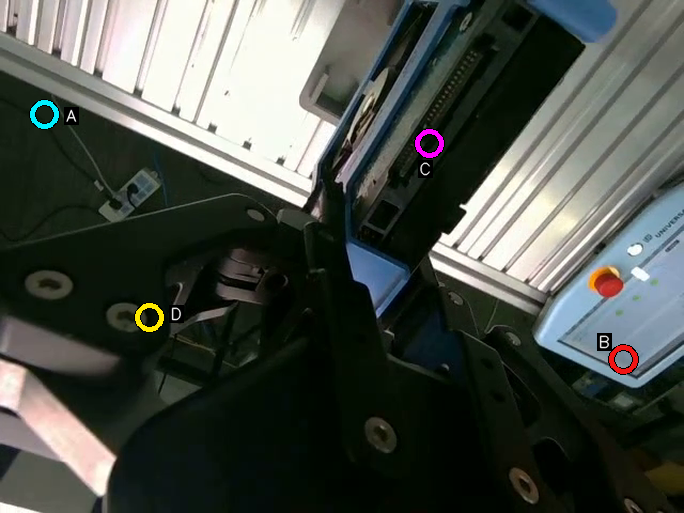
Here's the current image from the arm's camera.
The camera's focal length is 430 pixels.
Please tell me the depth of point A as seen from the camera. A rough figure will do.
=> Approximately 1237 mm.
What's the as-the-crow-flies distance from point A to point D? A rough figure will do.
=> 1502 mm
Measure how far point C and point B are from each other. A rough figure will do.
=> About 647 mm apart.
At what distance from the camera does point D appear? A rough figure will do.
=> Somewhere near 67 mm.
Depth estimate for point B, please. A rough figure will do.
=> Somewhere near 599 mm.
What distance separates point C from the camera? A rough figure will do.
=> Roughly 108 mm.
